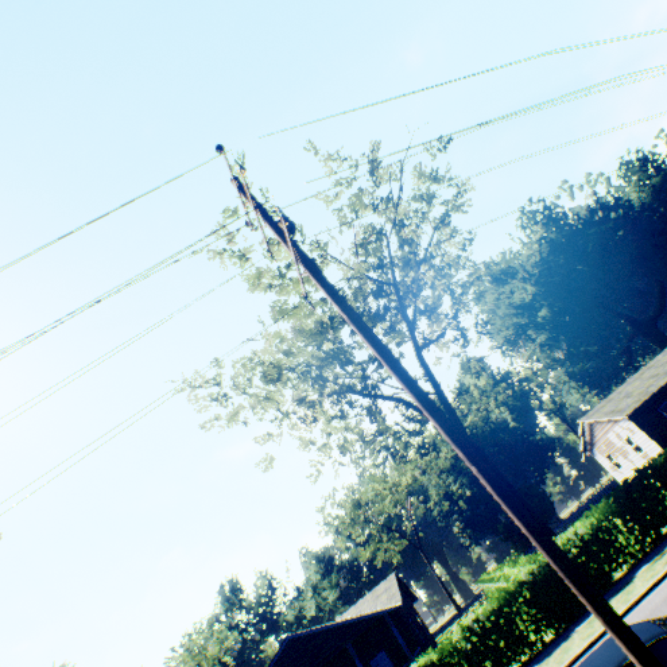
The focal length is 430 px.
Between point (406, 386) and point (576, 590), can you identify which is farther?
point (406, 386)

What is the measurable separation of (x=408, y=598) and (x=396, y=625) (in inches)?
379

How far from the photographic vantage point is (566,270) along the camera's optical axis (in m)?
59.8

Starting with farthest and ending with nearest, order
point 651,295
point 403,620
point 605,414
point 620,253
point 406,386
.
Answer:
point 651,295 > point 620,253 > point 605,414 > point 403,620 > point 406,386

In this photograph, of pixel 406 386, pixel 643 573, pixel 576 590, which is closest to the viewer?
pixel 576 590

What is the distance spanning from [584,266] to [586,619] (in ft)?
174

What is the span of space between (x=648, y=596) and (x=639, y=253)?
171 feet

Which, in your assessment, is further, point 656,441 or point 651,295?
point 651,295

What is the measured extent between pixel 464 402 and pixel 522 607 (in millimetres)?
39684

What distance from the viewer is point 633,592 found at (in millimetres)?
12373

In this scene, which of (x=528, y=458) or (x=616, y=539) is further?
(x=528, y=458)

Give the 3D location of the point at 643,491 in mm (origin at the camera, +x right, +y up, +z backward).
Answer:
(12259, -6253, -16147)

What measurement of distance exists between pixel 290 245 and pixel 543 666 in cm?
1477

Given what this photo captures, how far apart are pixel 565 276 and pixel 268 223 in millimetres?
59676

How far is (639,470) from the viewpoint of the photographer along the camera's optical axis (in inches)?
657

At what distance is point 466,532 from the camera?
5879cm

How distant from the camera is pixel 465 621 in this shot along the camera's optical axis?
1566 centimetres

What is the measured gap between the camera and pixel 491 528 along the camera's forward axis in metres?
54.7

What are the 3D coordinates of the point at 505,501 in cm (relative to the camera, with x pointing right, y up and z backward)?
(214, -210, -520)

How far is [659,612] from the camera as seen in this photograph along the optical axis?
10040 mm

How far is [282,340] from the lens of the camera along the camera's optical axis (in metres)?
20.3

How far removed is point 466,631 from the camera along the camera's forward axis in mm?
15514

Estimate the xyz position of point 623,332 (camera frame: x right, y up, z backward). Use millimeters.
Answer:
(46812, 202, -66409)
